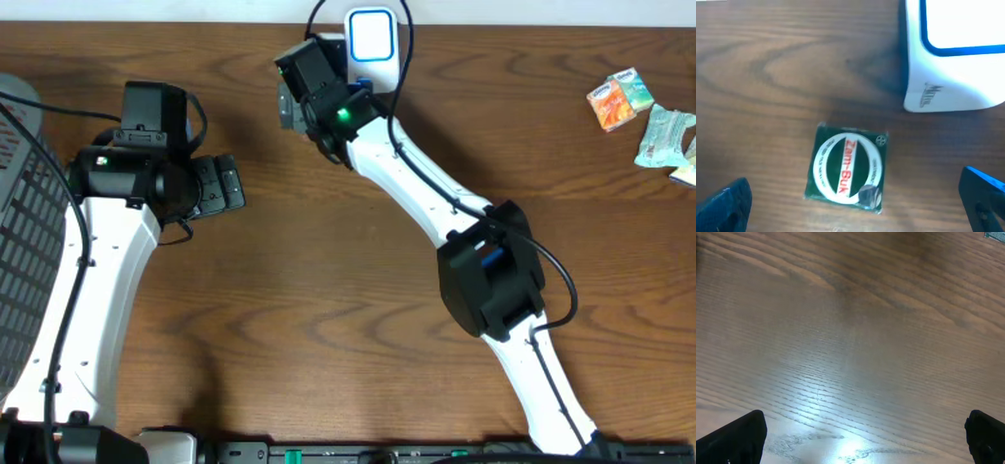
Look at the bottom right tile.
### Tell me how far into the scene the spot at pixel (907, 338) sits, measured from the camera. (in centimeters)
26.8 cm

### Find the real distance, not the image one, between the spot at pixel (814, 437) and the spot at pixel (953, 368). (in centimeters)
20.7 cm

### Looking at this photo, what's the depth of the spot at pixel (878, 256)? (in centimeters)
25.7 cm

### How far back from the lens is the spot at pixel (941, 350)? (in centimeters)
27.0 cm

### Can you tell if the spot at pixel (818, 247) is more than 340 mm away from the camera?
no

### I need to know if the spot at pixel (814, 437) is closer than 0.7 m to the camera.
yes

